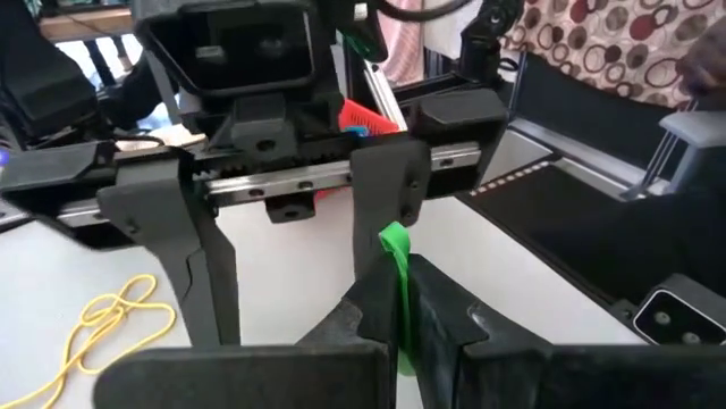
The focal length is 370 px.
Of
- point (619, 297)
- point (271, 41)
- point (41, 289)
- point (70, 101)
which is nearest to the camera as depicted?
point (271, 41)

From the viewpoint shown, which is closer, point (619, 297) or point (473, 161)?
point (473, 161)

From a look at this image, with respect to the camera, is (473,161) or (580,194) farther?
(580,194)

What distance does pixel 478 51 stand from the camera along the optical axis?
1.998 ft

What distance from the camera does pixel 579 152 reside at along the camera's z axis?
2003 millimetres

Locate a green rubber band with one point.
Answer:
(397, 240)

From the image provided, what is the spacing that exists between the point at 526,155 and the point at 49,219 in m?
2.291

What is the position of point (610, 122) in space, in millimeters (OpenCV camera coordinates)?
(1233, -435, 1837)

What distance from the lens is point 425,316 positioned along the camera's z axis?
0.077m

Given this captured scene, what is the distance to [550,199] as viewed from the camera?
1.786 metres

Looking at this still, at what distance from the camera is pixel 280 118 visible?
0.129 meters

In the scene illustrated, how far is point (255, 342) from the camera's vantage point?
0.277 meters

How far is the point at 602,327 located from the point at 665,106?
71.48 inches

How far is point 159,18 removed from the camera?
0.340 ft

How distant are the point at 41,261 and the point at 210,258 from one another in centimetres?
33.7

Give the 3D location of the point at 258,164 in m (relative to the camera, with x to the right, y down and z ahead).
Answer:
(-0.043, -0.018, 0.147)

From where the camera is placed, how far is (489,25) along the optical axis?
59.4cm

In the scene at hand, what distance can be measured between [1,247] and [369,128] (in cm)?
41.1
